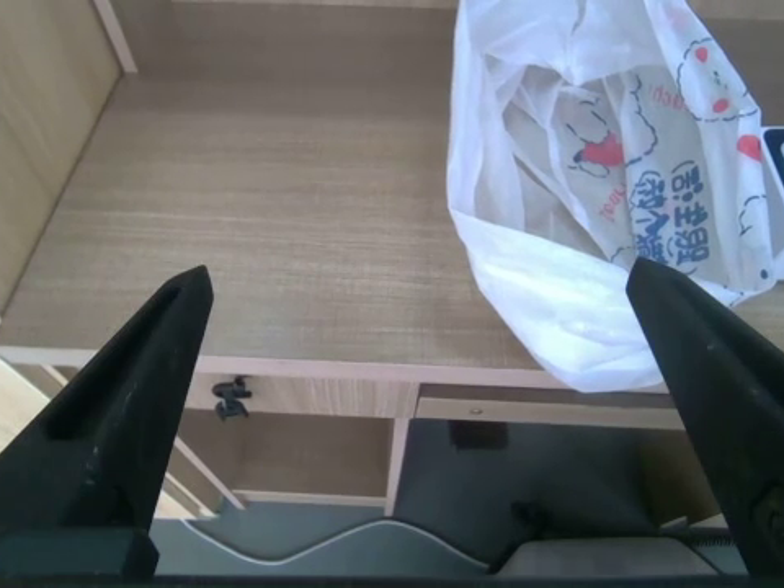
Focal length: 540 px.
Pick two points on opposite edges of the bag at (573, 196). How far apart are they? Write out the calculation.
Real size ≈ 22.5 cm
Opposite edges: (448, 196), (766, 196)
Apparent size = 766 - 448 = 318 px
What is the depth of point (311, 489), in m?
0.93
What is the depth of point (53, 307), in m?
0.41
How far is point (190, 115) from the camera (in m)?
0.54
